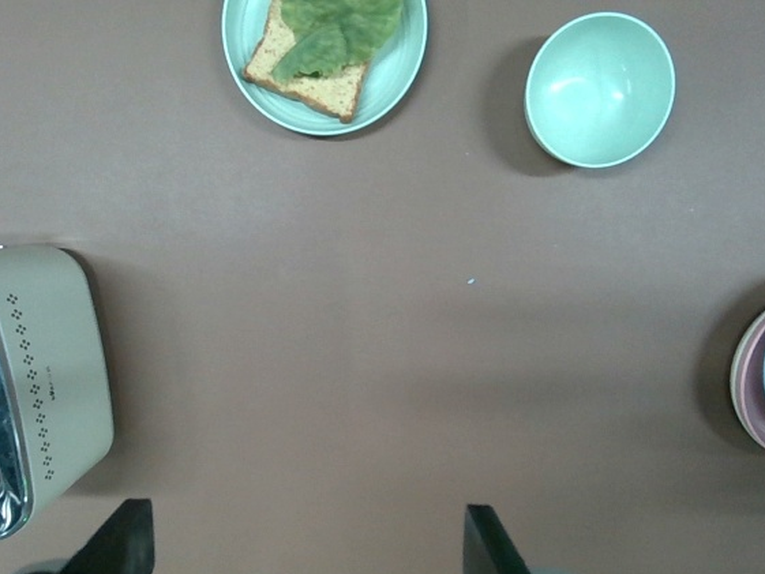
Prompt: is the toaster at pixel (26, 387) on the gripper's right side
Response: no

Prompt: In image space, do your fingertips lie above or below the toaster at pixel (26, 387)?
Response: below

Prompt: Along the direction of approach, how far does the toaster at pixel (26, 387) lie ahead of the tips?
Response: approximately 28.1 centimeters

